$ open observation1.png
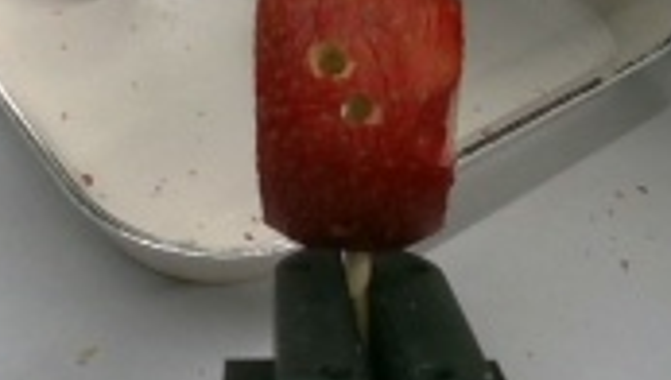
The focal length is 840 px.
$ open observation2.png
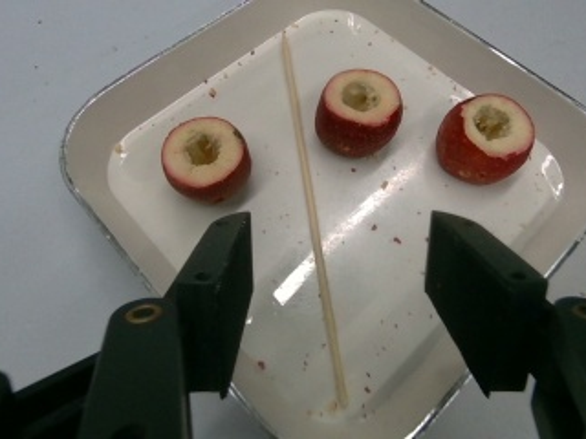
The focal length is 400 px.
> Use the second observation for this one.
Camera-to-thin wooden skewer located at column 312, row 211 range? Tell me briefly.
Estimated at 0.14m.
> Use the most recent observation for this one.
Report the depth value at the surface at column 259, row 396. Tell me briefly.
Approximately 0.11m.
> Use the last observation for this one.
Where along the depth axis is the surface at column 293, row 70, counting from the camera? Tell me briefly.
That's 0.17m.
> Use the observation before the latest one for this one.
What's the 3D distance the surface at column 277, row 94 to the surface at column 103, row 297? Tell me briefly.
~0.08m
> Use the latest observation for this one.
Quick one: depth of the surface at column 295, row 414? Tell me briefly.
Looks like 0.11m.
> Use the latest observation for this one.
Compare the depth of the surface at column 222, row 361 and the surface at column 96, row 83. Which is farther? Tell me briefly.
Looks like the surface at column 96, row 83.
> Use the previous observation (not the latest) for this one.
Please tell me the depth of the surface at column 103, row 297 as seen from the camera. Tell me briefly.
About 0.14m from the camera.
